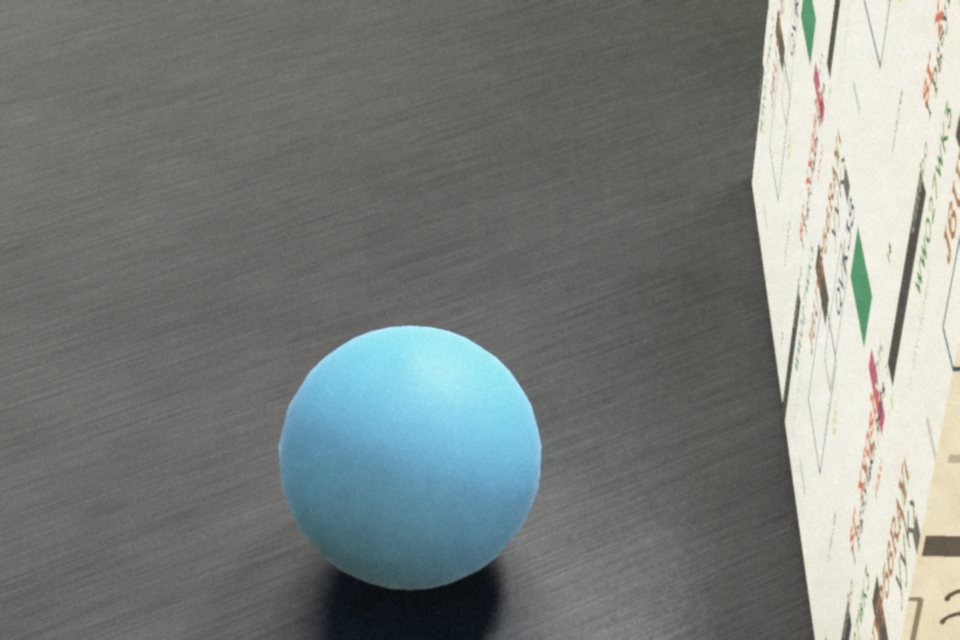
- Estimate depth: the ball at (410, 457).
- 496 mm
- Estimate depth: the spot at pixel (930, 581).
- 402 mm
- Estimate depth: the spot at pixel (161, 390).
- 600 mm
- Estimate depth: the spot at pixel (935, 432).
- 383 mm
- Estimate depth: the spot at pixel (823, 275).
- 524 mm
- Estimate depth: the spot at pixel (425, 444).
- 496 mm
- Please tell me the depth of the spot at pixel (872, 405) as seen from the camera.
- 450 mm
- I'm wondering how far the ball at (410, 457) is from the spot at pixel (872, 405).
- 112 mm
